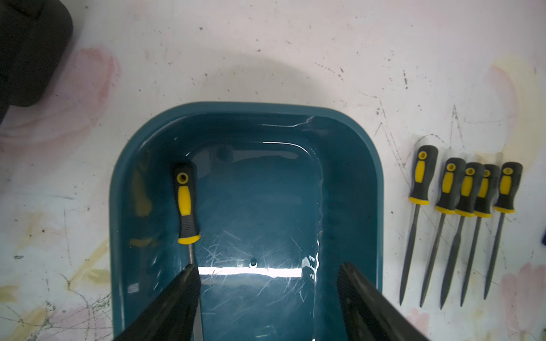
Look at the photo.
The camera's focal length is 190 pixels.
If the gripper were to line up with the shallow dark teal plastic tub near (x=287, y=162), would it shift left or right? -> Right.
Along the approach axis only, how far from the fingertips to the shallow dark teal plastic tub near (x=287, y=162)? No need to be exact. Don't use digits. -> Ten centimetres.
